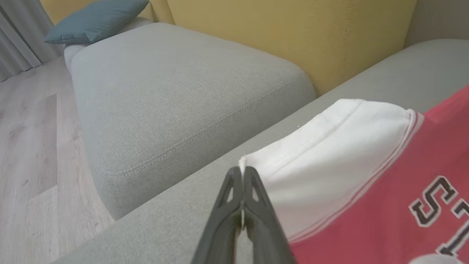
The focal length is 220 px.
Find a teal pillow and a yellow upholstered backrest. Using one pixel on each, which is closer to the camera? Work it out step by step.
Teal pillow: at (98, 16), depth ~ 115.9 cm
Yellow upholstered backrest: at (291, 28), depth ~ 58.0 cm
Comparison: 58.0 < 115.9
Answer: yellow upholstered backrest
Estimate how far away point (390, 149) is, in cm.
15.9
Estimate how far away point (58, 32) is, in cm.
117.5
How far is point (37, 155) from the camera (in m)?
1.104
